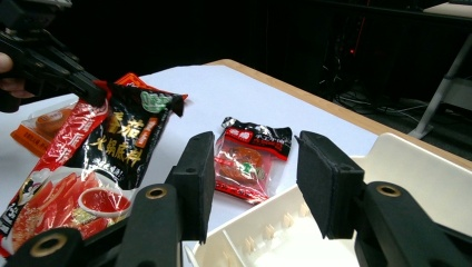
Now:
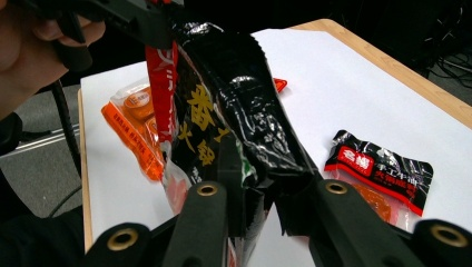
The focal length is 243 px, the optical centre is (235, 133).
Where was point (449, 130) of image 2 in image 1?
[308, 112]
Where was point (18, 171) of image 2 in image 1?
out of view
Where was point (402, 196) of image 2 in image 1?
[272, 150]
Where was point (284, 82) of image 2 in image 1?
[186, 96]
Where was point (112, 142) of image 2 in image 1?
[21, 155]
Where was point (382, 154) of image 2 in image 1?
[259, 128]
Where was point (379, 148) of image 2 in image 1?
[256, 125]
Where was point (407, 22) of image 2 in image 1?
[304, 69]
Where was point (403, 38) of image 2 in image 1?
[304, 81]
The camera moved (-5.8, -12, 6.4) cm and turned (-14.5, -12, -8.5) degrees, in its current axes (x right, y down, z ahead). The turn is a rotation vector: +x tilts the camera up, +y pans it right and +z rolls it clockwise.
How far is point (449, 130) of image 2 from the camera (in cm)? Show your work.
In image 1: (308, 112)
Lens distortion: small
Corrected for the turn = (308, 112) rotated by (14.5, 12, 8.5) degrees = (382, 59)
Shift in y = 59 - 130 = -71 px
Pixels from centre = 59 - 133 = -74 px
Depth = (focal length × move down - pixels from centre × move ahead) / shift = (243 × (-12) - (-74) × 6.4) / (-71) = (-2916 - (-473.6)) / (-71) = -2442.4 / (-71) = 34.4 cm
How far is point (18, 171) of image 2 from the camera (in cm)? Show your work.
In image 1: out of view, so can't triangulate
Depth ≈ 109.3 cm
